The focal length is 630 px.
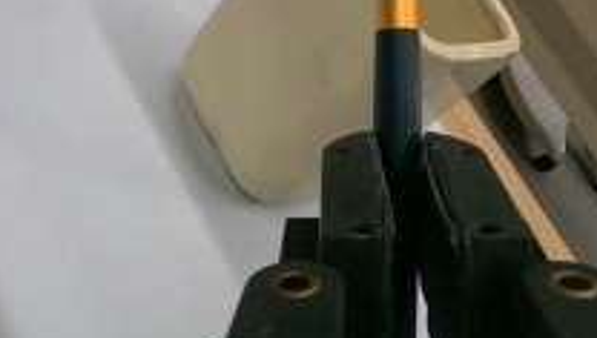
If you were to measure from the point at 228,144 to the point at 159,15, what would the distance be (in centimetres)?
8.0

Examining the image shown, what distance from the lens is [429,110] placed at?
0.227 meters

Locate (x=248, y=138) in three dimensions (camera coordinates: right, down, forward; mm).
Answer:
(-18, -12, 238)

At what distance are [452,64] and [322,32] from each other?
0.043 metres

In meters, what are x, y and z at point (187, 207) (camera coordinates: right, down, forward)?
(-0.041, 0.014, 0.239)

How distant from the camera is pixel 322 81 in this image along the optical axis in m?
0.207

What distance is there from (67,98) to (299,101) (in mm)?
87

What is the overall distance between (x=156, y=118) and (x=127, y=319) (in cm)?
8.4

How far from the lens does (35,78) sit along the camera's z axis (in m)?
0.230

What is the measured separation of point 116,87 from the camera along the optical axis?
250 millimetres

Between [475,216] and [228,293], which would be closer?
[475,216]

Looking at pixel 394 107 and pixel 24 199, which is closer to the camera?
pixel 394 107

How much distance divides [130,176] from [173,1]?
4.13 inches

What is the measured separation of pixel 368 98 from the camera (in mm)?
201

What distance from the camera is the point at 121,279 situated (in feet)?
0.685

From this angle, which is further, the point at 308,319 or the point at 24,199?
the point at 24,199

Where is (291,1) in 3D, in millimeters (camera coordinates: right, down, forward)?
(-2, -57, 210)

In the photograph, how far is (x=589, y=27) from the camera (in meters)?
1.251

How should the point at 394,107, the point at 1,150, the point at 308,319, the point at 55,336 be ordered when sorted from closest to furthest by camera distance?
the point at 308,319 < the point at 394,107 < the point at 55,336 < the point at 1,150

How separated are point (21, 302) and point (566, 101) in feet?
4.376

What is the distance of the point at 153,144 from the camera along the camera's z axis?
24.5 cm

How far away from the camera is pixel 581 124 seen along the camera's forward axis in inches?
51.76

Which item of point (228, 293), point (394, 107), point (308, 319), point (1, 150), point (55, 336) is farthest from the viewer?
point (228, 293)
